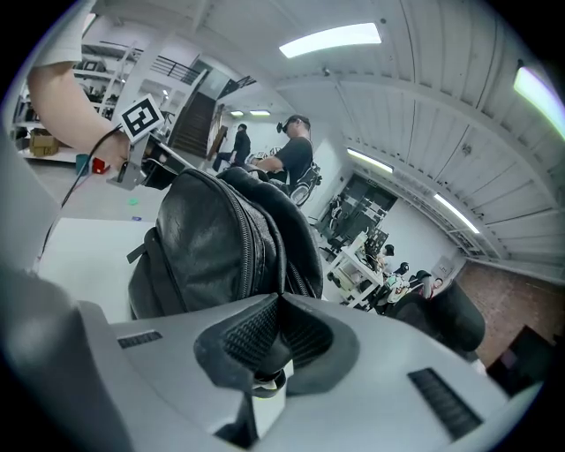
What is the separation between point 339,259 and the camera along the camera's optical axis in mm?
1458

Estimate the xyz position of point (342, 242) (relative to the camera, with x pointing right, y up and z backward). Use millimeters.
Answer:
(1413, -312, -2933)

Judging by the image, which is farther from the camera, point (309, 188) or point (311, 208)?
point (311, 208)

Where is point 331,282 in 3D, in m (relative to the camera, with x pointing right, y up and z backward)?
(0.923, -0.976, -2.274)

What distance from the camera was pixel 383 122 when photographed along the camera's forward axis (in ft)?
5.26

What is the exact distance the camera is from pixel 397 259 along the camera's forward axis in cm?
327.1

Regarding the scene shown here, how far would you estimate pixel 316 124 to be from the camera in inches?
110.06

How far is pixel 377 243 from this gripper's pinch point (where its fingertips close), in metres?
1.54

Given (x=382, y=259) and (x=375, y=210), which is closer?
(x=382, y=259)

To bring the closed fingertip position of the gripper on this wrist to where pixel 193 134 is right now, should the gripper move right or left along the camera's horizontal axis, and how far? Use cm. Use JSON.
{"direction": "left", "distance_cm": 287.1}

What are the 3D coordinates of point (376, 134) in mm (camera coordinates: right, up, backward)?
(1953, 1935, -2052)

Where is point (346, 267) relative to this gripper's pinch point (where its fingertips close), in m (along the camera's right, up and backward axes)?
(1.232, -0.679, -2.202)

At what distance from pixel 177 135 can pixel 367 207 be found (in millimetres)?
6556

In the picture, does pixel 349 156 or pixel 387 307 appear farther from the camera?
pixel 349 156

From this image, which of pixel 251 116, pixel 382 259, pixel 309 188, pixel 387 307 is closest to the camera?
pixel 309 188

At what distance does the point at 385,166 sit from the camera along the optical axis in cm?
218.4

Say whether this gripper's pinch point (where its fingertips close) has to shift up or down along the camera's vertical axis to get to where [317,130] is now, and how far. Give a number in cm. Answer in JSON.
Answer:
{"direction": "up", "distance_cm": 247.8}

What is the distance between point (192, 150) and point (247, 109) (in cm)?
270.7

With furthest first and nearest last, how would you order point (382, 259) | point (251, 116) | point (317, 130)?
point (251, 116) → point (317, 130) → point (382, 259)

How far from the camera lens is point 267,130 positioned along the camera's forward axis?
3855 millimetres

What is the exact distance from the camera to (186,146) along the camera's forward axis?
11.122ft

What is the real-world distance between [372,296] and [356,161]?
12.872 feet

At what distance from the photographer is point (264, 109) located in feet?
12.18

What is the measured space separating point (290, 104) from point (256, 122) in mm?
2242

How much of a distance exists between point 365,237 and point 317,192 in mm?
2785

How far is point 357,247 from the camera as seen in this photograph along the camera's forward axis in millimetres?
1371

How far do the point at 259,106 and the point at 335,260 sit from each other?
17.193 feet
